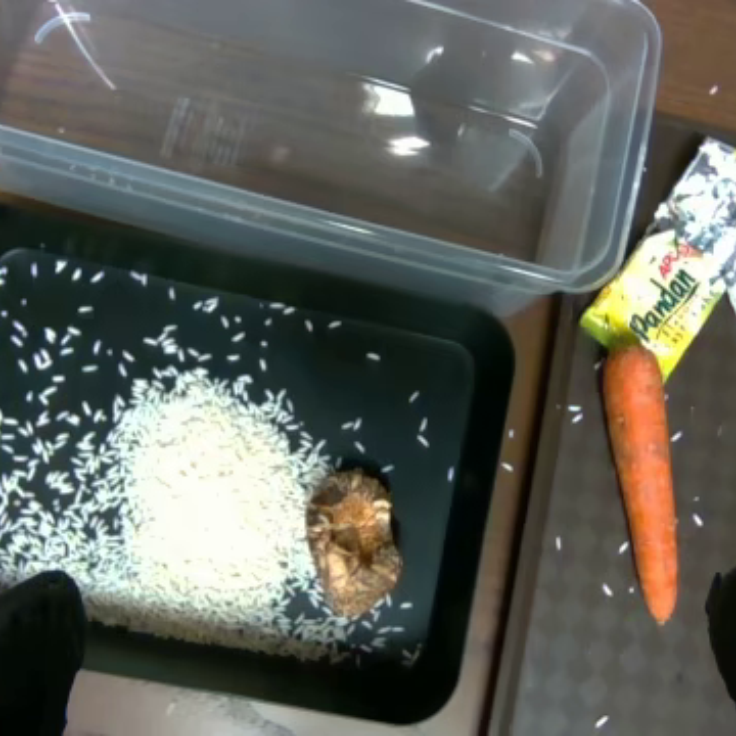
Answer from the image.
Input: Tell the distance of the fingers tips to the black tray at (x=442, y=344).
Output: 0.252 metres.
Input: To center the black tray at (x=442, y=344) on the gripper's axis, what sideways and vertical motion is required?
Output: 0.022 metres to the right and 0.067 metres down.
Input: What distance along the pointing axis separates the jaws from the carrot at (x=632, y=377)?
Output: 0.216 metres.
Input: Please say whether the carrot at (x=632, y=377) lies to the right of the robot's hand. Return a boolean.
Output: True
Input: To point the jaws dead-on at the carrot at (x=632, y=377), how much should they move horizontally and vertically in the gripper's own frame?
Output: 0.113 metres to the right and 0.073 metres down.
